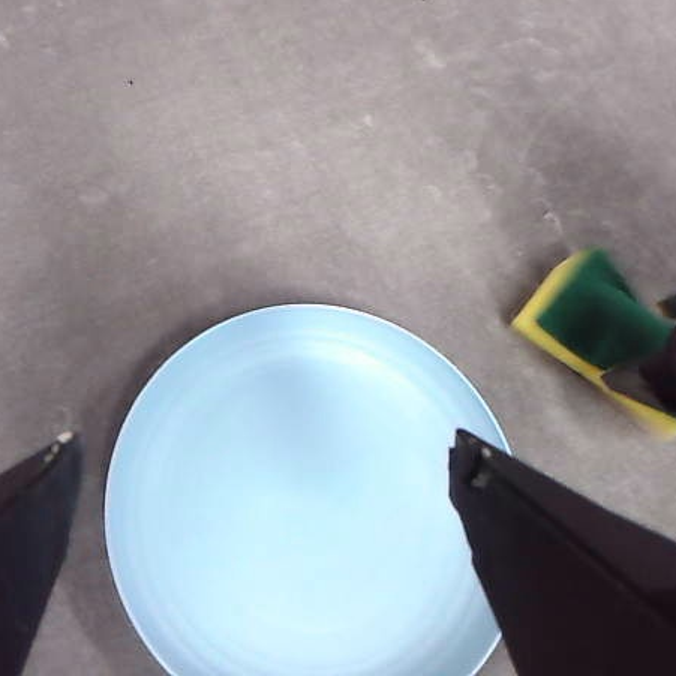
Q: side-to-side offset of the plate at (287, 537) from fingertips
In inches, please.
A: Right by 0.4 in.
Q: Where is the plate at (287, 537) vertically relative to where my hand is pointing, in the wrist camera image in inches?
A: Down by 5.9 in.
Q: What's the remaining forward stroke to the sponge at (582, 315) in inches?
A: 10.0 in.
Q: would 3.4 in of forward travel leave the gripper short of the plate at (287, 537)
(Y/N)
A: Y.
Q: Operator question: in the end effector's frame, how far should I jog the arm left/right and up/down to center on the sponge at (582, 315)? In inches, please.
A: Right by 6.9 in, down by 2.4 in.
